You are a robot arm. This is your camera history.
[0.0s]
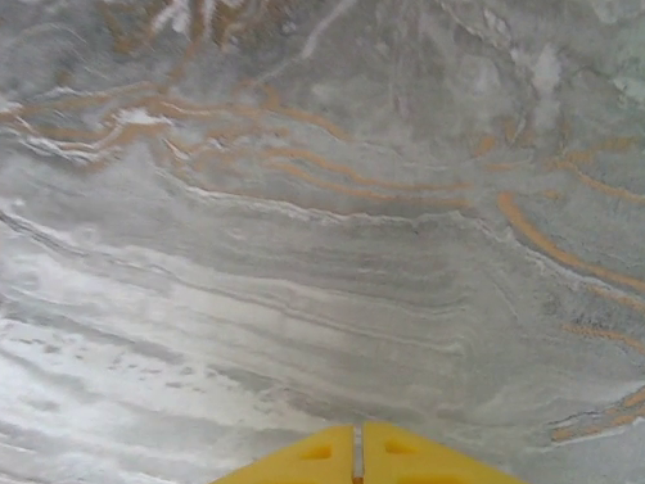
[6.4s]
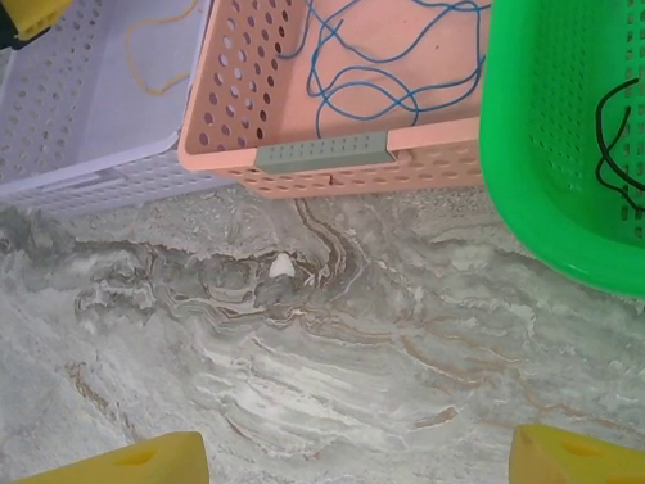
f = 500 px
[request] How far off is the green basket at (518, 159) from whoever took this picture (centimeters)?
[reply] 18.9
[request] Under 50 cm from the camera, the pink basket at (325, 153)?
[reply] yes
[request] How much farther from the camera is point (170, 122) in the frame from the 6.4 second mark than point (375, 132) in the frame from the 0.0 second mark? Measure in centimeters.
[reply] 36.8
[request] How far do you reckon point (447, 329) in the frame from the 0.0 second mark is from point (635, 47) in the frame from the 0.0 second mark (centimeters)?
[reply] 6.9
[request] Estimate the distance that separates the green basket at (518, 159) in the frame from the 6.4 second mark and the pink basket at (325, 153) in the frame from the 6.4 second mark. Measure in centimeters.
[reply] 10.2
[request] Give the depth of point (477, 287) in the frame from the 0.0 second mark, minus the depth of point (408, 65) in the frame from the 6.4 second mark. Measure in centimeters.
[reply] -24.9
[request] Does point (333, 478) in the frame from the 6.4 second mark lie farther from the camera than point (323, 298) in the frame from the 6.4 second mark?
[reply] no
